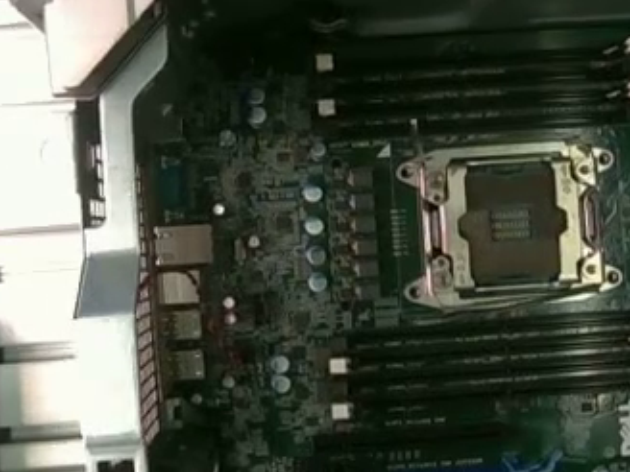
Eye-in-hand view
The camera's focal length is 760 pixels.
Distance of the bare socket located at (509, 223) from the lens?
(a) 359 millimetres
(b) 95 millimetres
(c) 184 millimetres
a

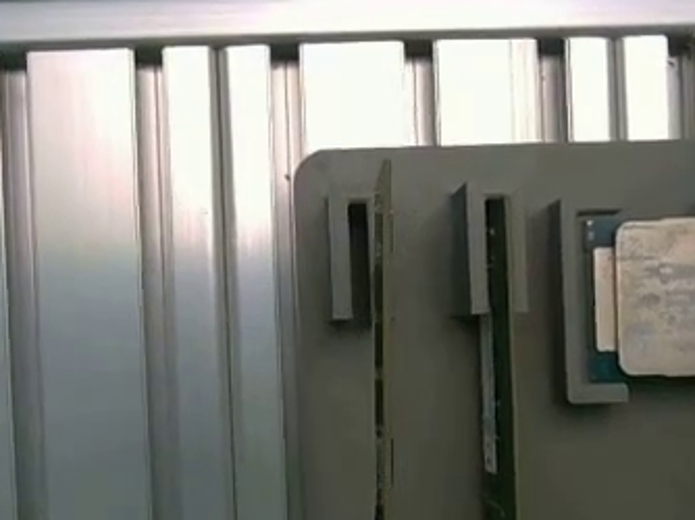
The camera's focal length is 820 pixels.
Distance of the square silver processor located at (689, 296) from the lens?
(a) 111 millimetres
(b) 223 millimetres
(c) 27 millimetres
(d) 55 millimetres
b

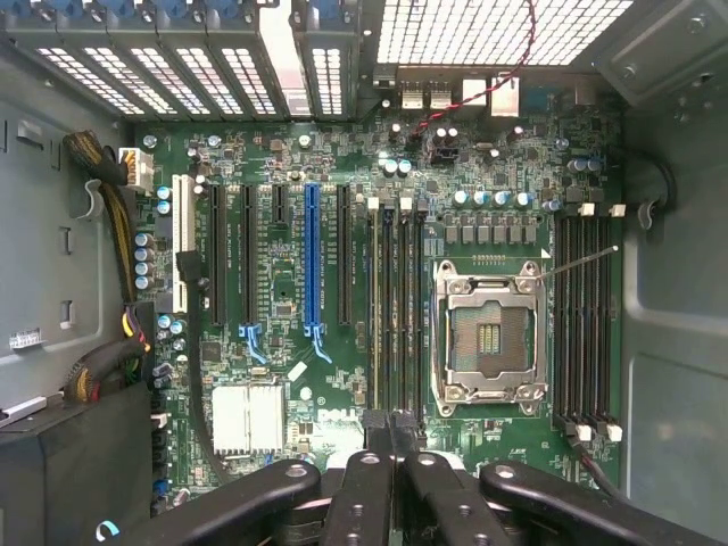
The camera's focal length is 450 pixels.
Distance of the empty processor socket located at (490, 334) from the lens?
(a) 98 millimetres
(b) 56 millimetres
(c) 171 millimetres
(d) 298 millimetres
d

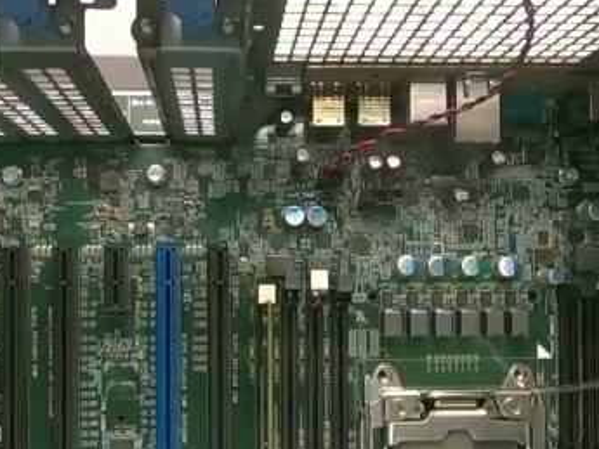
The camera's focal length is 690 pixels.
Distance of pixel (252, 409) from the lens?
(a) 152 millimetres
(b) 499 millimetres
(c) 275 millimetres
c

